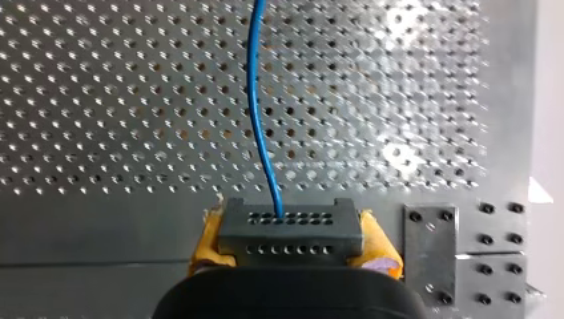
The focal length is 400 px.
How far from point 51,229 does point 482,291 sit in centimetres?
41.6

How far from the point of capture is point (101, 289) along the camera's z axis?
380 millimetres

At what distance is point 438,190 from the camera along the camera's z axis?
0.384m

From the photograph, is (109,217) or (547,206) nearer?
(109,217)

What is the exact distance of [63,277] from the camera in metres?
0.378

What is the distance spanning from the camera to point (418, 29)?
0.367m

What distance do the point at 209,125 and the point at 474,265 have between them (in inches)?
11.37

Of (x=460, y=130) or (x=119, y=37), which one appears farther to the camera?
(x=460, y=130)

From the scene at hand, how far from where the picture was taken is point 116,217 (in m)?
0.374

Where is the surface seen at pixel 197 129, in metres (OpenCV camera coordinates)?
(-0.079, -0.038, 0.368)

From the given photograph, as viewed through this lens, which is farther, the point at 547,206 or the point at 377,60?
the point at 547,206

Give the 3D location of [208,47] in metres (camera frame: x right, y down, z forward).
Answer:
(-0.068, -0.111, 0.360)

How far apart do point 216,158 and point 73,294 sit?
186mm

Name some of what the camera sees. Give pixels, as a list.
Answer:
- grey connector (289,221)

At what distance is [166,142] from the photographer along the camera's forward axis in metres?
0.368

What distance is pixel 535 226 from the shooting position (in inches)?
16.45

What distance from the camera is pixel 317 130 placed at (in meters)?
0.373

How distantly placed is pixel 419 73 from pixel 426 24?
0.044m
